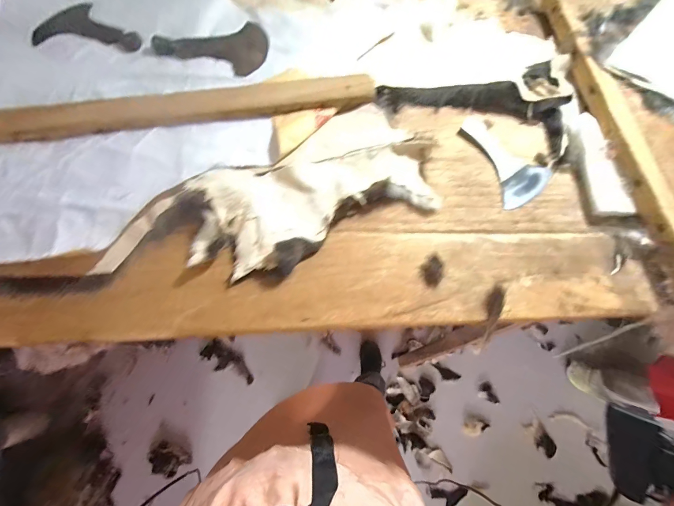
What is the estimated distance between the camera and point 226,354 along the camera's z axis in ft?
3.646

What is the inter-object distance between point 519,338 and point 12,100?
1.501m

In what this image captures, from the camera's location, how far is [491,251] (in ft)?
1.193

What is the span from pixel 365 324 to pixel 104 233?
0.315m

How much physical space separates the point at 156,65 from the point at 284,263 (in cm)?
37.4

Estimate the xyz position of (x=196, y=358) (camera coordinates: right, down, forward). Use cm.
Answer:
(-53.1, 39.9, 110.8)

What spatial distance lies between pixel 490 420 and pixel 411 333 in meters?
0.401

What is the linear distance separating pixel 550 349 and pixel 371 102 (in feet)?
3.998

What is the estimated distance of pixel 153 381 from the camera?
3.562 ft

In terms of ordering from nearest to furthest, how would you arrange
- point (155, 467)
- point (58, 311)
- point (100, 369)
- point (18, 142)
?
point (58, 311) < point (18, 142) < point (155, 467) < point (100, 369)

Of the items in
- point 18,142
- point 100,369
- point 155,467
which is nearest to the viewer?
point 18,142

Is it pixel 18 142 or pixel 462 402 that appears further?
pixel 462 402

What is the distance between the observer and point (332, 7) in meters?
0.486

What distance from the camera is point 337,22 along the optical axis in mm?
474

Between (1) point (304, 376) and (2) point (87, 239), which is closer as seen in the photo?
(2) point (87, 239)

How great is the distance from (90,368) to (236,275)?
1.167 m

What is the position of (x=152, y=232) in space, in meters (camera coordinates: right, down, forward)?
(-0.219, -0.024, 0.348)

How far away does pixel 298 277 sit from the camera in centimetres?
34.0

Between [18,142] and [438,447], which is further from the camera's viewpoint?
[438,447]

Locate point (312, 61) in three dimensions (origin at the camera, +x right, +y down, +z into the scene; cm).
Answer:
(-3.7, -29.4, 44.9)

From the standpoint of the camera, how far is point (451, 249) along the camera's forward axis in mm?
362

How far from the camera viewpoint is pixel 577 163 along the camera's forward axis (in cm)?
39.4

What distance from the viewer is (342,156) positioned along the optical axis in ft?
1.261
